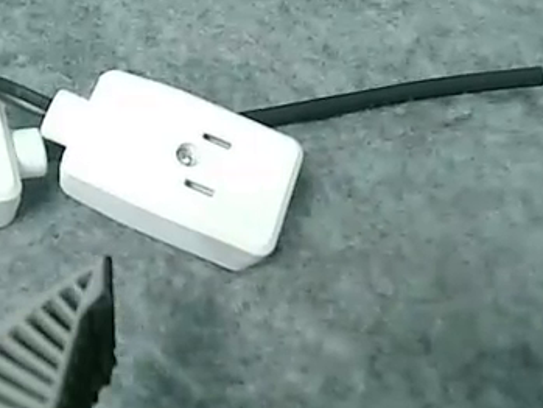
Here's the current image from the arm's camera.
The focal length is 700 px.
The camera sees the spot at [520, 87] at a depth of 175 millimeters.
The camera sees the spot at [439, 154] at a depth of 168 millimeters.
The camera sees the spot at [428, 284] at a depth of 158 millimeters.
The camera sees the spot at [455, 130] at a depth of 171 millimeters.
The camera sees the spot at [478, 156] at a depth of 169 millimeters.
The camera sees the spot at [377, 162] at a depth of 165 millimeters.
